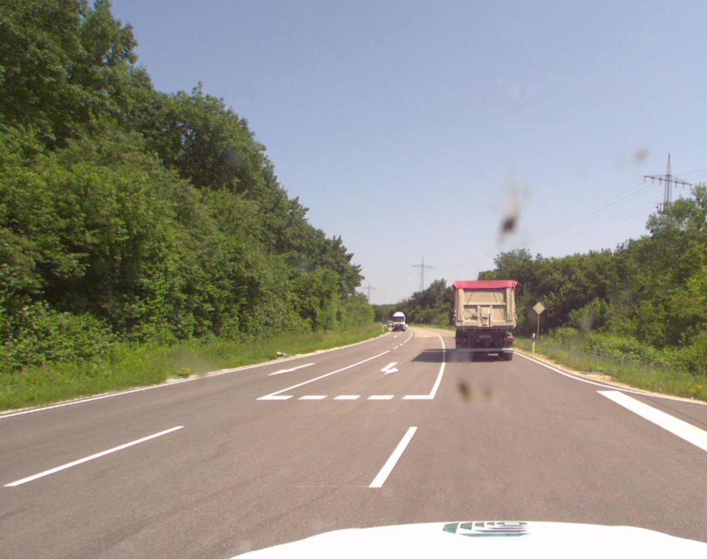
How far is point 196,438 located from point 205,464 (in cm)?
168

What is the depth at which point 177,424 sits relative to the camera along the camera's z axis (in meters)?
9.27

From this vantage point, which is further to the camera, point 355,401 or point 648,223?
point 648,223

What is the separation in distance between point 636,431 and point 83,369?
15.6 metres

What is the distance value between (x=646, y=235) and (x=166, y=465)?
35192 millimetres

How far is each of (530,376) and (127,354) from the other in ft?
49.0

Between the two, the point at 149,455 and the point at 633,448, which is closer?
the point at 633,448

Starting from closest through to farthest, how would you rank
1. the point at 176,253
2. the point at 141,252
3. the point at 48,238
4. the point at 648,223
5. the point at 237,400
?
1. the point at 237,400
2. the point at 48,238
3. the point at 141,252
4. the point at 176,253
5. the point at 648,223

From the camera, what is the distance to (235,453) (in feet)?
22.5

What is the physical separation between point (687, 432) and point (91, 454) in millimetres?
7931

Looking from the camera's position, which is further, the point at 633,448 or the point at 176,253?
the point at 176,253

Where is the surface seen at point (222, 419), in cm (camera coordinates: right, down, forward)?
(-214, 242, 964)

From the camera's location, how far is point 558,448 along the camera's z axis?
5933 millimetres

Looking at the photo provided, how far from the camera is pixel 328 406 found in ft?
34.2

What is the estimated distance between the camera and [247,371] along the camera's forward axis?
1986 centimetres

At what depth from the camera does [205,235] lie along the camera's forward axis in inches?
1209

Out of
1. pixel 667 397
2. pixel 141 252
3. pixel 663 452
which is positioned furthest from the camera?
pixel 141 252

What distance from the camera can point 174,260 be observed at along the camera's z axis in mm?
25165

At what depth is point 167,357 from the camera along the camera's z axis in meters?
22.2

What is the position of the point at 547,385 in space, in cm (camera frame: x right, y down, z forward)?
(501, 269, 1258)

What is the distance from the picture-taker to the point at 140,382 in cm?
1631

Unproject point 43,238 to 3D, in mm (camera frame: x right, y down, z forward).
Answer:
(-9878, -1203, 20554)

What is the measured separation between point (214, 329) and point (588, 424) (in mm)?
24808
